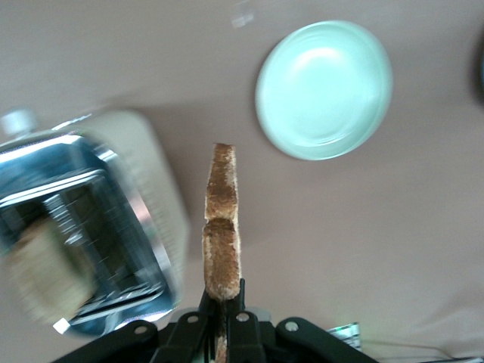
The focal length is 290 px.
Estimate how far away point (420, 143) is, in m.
0.510
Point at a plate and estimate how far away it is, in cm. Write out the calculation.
Position in the image: (323, 90)
Edges: (307, 26), (340, 155)
Span in pixels = √((340 - 307)² + (155 - 26)²) = 133 px
Physical span ≈ 20.0 cm
Depth = focal length × physical span / span in pixels = 290 × 20.0 / 133 = 43.6 cm
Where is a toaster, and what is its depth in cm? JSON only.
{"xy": [93, 174], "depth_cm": 28.0}
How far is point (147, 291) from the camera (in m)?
0.343
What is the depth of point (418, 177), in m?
0.534
